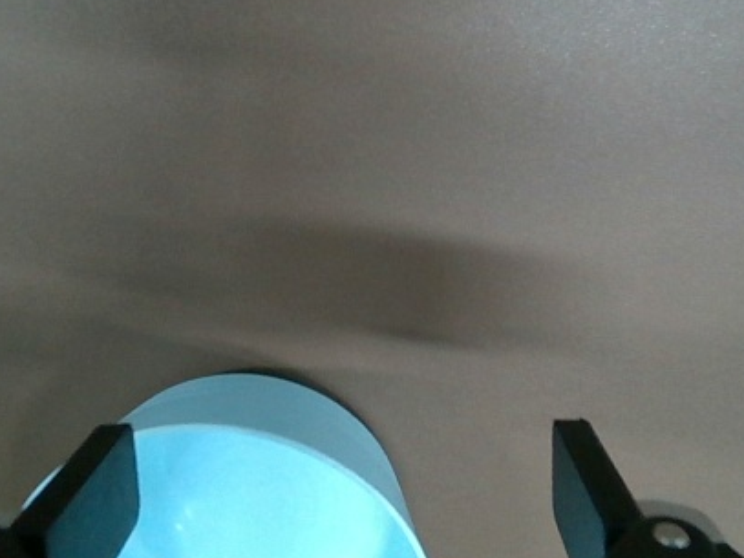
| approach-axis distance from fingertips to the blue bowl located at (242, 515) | 6.6 centimeters |
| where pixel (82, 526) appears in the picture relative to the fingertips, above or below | below |
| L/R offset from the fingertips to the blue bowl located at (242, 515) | 3.9 centimeters left |
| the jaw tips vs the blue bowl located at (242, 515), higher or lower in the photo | higher |
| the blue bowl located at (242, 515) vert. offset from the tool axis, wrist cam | 6.1 centimeters down |
